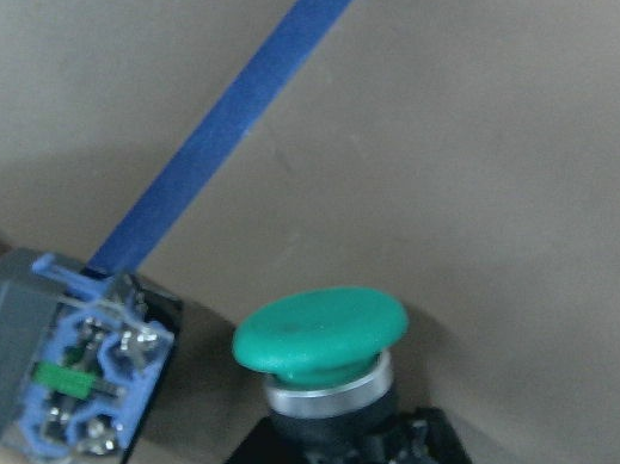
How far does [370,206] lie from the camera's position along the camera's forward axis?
14.2 cm

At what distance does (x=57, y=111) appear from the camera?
0.421ft

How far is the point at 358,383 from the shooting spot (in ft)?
0.394

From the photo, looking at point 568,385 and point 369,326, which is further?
point 568,385

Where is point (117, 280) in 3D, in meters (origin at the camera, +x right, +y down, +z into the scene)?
(-0.044, 0.011, 0.125)

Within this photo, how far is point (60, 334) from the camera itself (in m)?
0.108

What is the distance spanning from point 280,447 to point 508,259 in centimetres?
7.7

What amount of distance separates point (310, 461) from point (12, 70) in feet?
0.363

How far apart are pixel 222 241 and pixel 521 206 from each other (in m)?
0.079

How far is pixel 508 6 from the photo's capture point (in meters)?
0.139

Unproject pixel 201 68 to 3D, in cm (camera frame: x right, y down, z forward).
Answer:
(-2.6, -3.9, 13.1)

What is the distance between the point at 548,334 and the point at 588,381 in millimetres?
20

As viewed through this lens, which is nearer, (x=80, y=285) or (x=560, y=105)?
(x=80, y=285)

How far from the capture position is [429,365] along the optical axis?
5.94 inches

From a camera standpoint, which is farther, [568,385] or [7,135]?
[568,385]

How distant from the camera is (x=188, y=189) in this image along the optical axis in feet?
0.443

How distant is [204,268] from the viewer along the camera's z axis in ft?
0.454

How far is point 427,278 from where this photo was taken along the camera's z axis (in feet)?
0.482

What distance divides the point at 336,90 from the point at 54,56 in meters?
0.066

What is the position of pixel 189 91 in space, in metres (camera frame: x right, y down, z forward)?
(-0.029, -0.034, 0.132)

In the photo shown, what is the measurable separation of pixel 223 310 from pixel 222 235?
0.063ft
